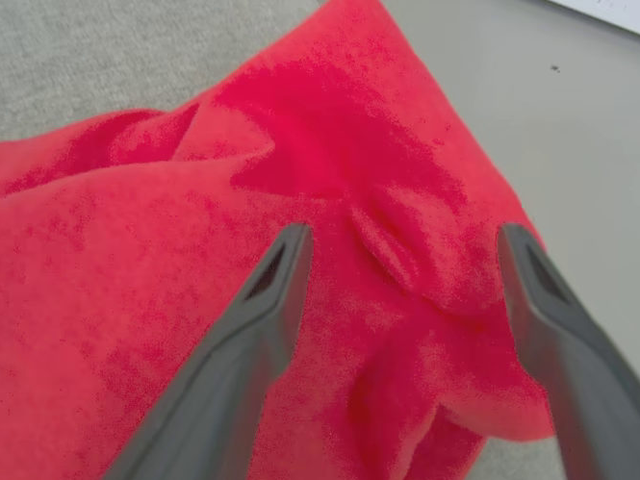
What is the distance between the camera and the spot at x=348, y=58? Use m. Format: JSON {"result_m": 0.140}
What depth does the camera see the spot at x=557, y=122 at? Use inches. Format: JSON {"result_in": 26.4}
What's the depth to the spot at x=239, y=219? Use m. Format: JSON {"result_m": 0.137}
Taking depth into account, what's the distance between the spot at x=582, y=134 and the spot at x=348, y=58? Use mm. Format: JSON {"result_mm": 664}
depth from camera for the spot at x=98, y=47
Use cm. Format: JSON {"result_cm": 18.1}
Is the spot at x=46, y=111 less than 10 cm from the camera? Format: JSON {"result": false}
